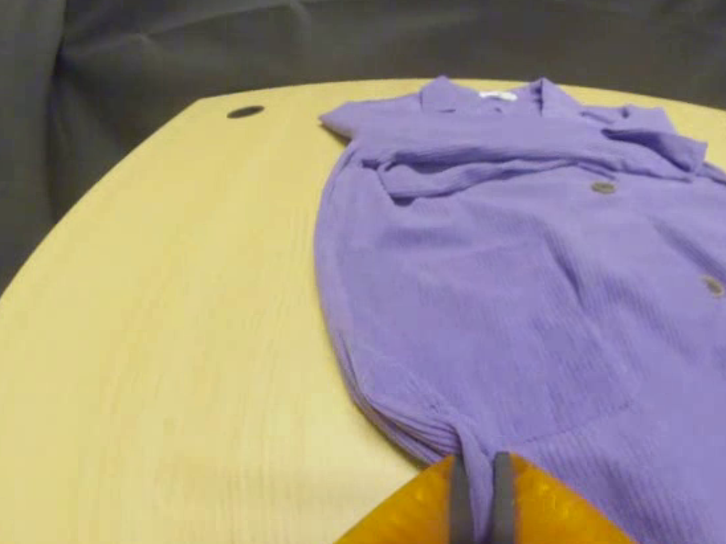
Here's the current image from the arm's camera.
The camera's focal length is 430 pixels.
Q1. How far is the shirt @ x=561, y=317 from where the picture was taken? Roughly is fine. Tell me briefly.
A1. The shirt @ x=561, y=317 is at a depth of 22 centimetres.

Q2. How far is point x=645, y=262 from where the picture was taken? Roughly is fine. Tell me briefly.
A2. Point x=645, y=262 is at a depth of 24 centimetres.

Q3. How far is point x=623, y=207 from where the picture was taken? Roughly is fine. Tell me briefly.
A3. Point x=623, y=207 is at a depth of 30 centimetres.

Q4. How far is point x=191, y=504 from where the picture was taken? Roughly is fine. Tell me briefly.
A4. Point x=191, y=504 is at a depth of 17 centimetres.

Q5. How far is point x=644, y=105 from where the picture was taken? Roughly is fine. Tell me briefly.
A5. Point x=644, y=105 is at a depth of 61 centimetres.

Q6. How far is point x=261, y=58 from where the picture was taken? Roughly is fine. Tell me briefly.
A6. Point x=261, y=58 is at a depth of 72 centimetres.

